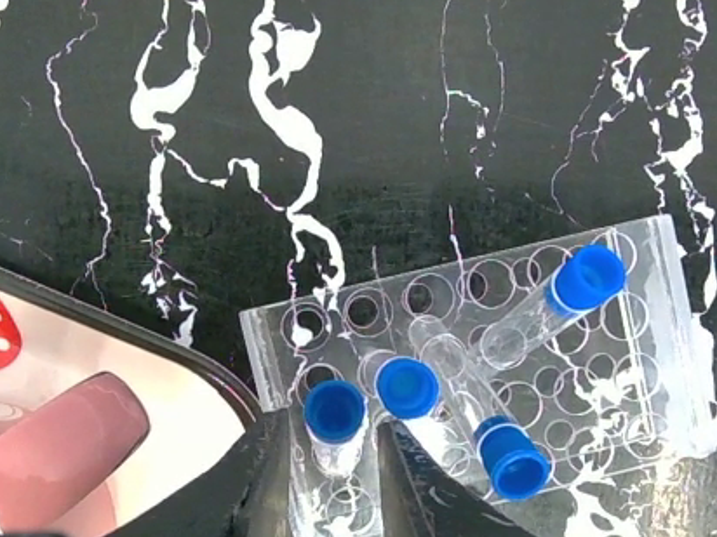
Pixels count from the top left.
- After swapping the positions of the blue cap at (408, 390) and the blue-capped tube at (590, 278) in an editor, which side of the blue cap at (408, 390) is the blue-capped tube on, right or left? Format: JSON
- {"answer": "left"}
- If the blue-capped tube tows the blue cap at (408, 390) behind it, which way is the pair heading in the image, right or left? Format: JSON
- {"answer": "right"}
